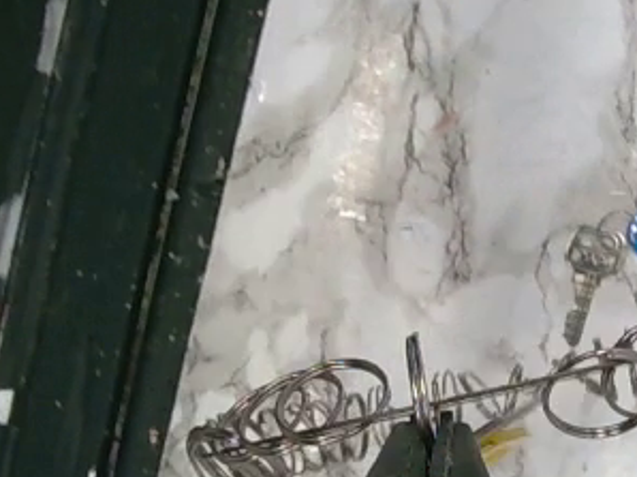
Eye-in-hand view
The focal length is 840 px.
- nearer to lens (the surface at 567,383 / the surface at 131,270): surface at 567,383
- depth at the surface at 603,114 (mm): 357
- depth reading for the surface at 317,448 (mm): 375
- camera depth of the surface at 477,176 (mm): 369
- depth reading for the surface at 28,343 (mm): 416
